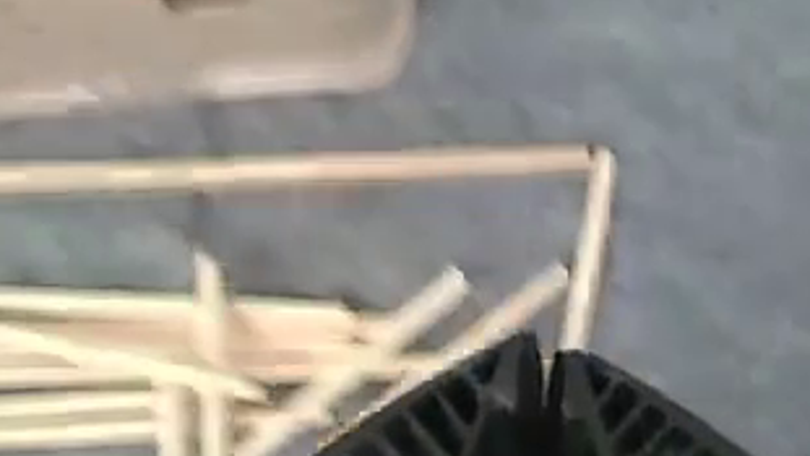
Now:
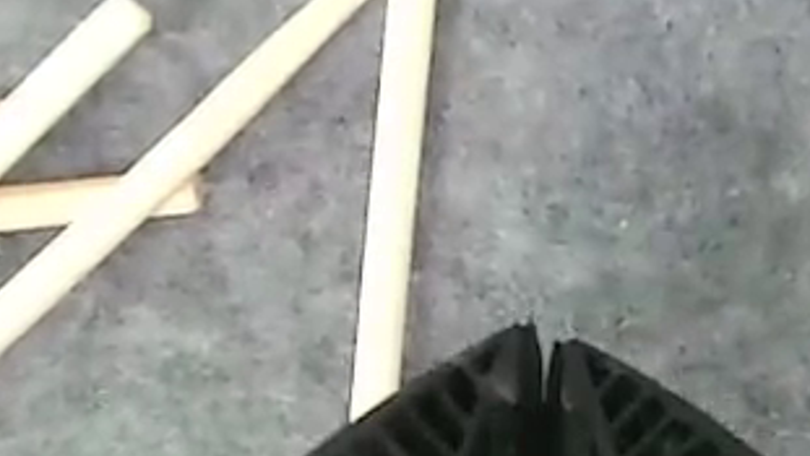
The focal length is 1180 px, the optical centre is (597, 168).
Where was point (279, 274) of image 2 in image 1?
hidden
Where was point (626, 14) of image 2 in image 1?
[680, 292]
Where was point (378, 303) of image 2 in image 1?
hidden
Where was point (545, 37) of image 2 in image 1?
[642, 300]
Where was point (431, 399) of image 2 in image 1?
on the gripper
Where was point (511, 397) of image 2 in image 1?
on the gripper
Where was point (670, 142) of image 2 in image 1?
[699, 352]
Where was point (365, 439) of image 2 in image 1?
on the gripper
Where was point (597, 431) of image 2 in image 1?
on the gripper
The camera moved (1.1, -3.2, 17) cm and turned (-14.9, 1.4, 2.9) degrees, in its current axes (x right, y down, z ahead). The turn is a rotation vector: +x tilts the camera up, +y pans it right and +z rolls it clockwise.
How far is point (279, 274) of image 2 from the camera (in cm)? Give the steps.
Match in image 1: hidden, so can't triangulate
Estimated depth ≈ 14.9 cm
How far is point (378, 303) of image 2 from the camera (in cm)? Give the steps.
Match in image 1: hidden, so can't triangulate
Estimated depth ≈ 14.7 cm
